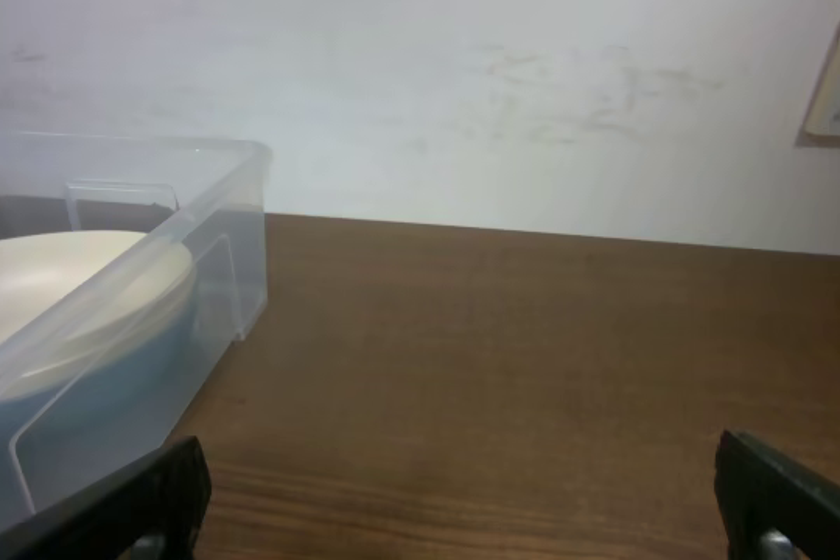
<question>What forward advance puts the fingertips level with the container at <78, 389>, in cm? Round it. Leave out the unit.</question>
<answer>11</answer>
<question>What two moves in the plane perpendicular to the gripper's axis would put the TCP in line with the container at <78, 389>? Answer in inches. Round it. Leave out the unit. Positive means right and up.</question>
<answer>[-7, -3]</answer>
